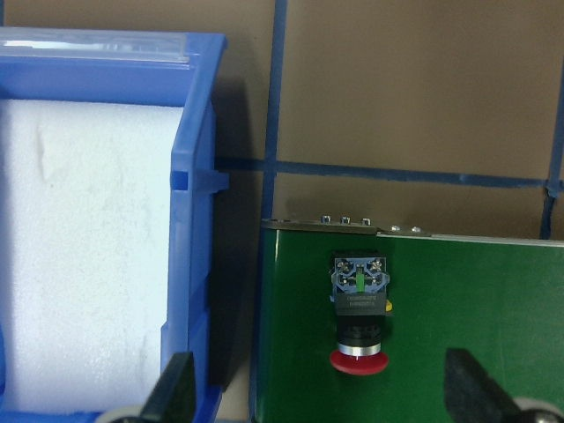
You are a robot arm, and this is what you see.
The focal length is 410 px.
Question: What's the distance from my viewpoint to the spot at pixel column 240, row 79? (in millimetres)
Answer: Roughly 348 millimetres

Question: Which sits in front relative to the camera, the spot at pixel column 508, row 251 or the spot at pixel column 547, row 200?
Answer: The spot at pixel column 508, row 251

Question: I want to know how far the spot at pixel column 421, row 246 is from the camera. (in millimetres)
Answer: Roughly 285 millimetres

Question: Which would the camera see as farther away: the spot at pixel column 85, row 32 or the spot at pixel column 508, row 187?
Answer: The spot at pixel column 508, row 187

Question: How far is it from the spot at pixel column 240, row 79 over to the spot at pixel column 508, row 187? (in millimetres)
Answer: Roughly 250 millimetres

